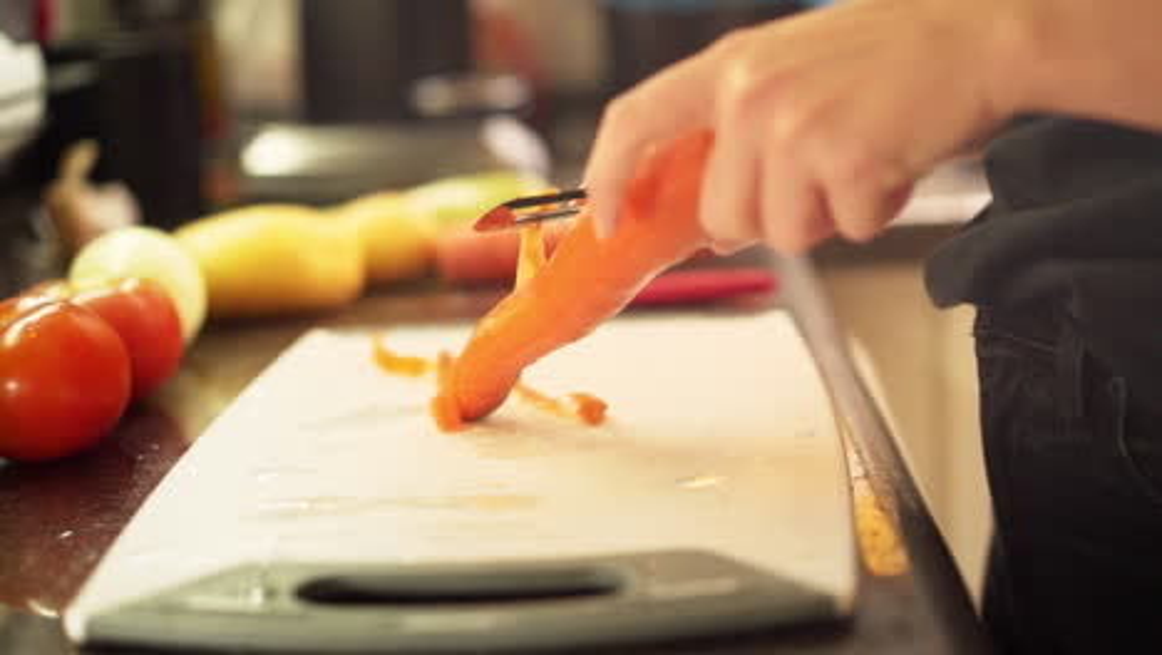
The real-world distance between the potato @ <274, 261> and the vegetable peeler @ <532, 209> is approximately 351 millimetres.
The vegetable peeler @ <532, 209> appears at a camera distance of 912 millimetres.
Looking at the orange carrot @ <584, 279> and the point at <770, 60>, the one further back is the orange carrot @ <584, 279>.
